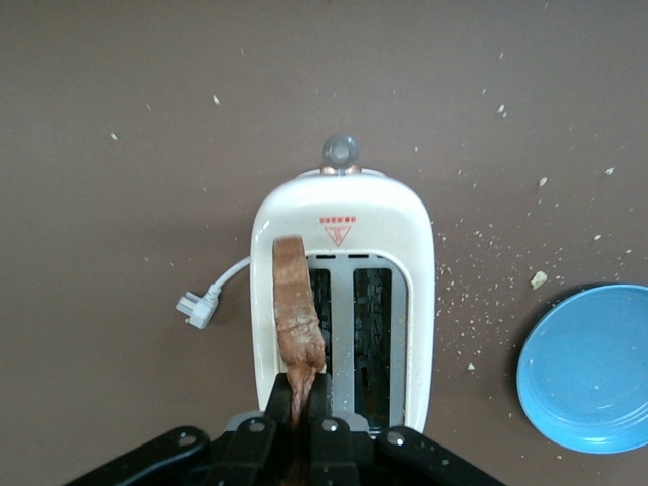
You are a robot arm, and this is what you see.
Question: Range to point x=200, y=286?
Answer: Point x=200, y=286 sits about 43.5 cm away.

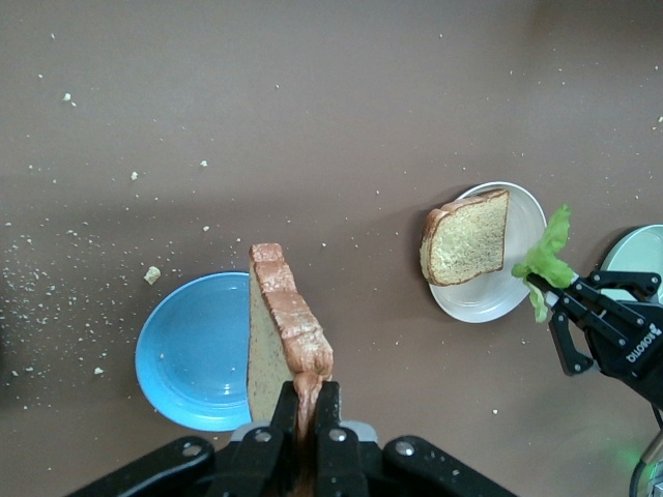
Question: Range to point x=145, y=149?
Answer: Point x=145, y=149 sits about 39.5 cm away.

